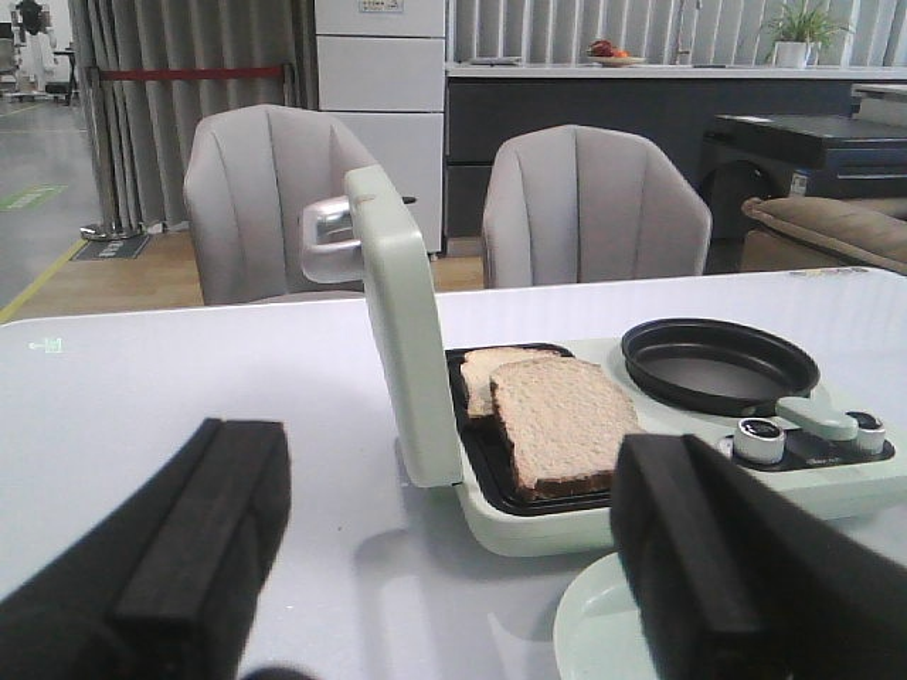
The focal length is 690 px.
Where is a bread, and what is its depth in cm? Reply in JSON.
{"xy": [564, 417], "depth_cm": 50.0}
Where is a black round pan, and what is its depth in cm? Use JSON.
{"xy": [697, 364], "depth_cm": 65.6}
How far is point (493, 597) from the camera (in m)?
0.451
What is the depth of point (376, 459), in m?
0.594
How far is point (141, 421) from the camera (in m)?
0.652
